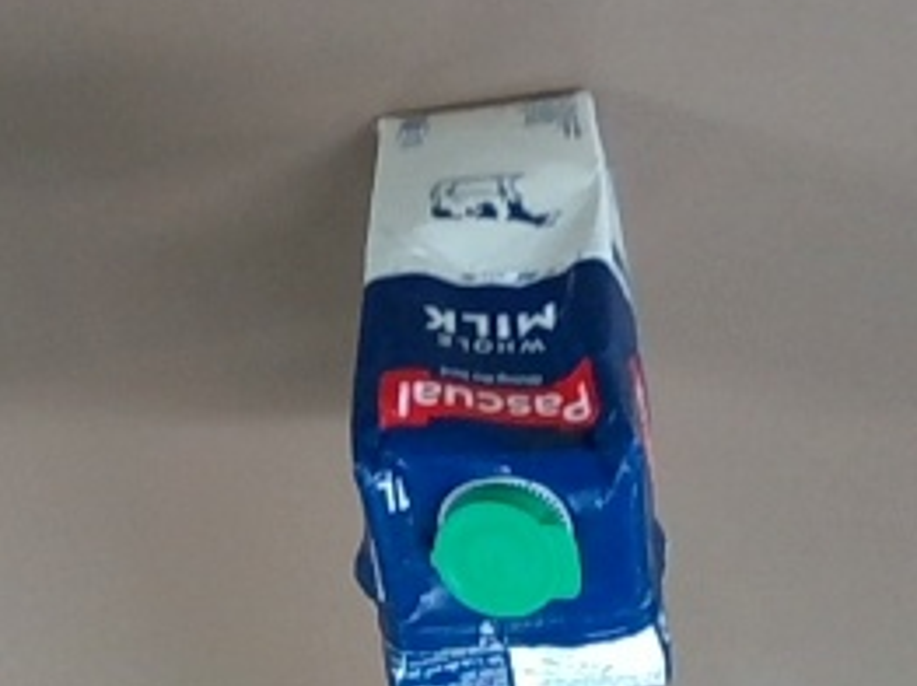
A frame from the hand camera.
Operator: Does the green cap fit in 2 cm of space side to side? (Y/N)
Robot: N
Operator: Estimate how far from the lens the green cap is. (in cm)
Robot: Approx. 31.4 cm
